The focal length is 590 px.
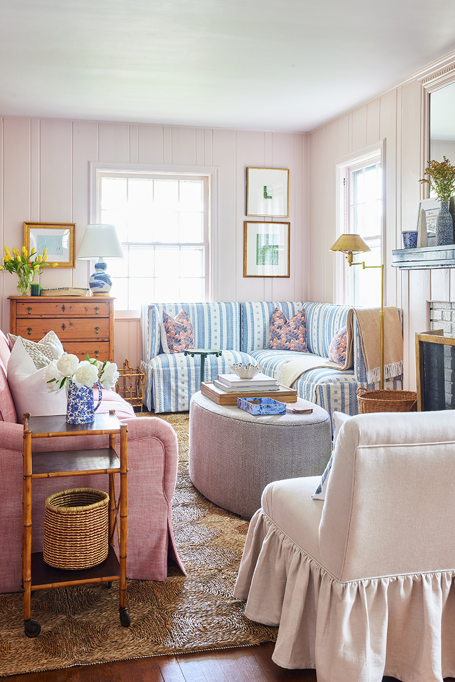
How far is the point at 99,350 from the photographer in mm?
5551

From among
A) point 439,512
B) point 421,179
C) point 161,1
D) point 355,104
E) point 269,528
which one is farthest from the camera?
point 355,104

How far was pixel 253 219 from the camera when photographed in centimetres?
652

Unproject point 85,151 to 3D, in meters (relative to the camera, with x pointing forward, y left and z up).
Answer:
(6.02, 1.44, 1.92)

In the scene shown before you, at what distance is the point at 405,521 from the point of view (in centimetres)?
154

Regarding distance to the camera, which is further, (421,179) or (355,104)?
(355,104)

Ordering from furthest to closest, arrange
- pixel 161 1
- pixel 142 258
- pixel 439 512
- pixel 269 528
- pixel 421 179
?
pixel 142 258
pixel 421 179
pixel 161 1
pixel 269 528
pixel 439 512

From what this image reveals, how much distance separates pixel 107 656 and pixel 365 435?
1.07 metres

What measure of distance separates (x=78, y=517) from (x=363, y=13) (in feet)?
10.6

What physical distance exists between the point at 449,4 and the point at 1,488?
3.44 meters

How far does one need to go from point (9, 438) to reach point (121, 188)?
4.57m

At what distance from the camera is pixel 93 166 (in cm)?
605

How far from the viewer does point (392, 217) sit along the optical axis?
16.3 feet

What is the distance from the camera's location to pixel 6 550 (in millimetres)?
2137

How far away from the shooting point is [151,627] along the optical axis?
1.97m

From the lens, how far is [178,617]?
204cm

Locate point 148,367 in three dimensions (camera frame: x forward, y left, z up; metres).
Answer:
(5.64, 0.75, -0.25)

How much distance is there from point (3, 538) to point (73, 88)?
4.03 m

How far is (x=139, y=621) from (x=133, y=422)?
697mm

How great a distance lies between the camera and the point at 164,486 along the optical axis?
2324 mm

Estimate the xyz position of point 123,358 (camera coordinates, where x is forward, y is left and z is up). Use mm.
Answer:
(6246, 1092, -182)

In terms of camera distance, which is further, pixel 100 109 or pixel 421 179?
pixel 100 109

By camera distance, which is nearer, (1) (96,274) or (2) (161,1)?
(2) (161,1)
